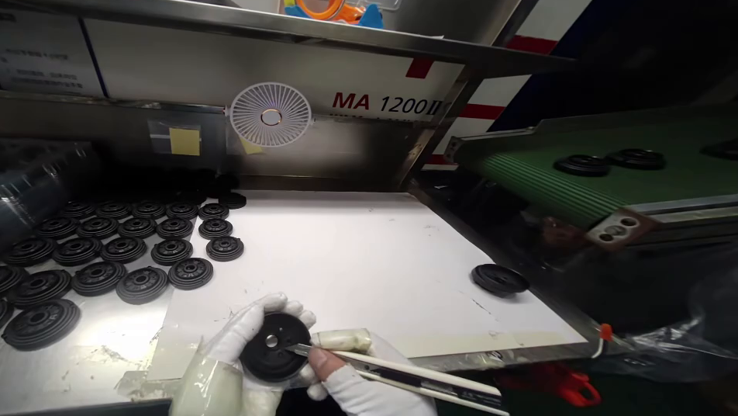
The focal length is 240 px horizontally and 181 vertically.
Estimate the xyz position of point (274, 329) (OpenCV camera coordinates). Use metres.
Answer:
(-0.094, 0.163, 0.238)

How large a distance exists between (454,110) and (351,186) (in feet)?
2.225

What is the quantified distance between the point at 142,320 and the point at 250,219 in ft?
0.894

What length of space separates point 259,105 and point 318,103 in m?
0.274

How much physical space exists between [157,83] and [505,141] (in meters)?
0.944

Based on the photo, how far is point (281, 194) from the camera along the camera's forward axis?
576 mm

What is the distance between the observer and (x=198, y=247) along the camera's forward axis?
353 millimetres

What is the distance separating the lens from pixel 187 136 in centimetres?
46.0

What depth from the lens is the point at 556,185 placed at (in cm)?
51.9

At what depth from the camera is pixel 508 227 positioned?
1046mm

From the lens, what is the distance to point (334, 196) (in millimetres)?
638

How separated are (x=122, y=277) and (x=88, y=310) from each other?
0.056 metres

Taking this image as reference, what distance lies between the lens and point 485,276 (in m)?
0.508

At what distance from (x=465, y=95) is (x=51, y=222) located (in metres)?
0.905

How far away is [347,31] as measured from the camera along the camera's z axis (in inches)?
12.00

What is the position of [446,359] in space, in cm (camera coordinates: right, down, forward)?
(8.3, 24.4, 36.9)

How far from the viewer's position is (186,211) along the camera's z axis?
15.72 inches

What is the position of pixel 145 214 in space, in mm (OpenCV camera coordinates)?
(-413, 22, 352)
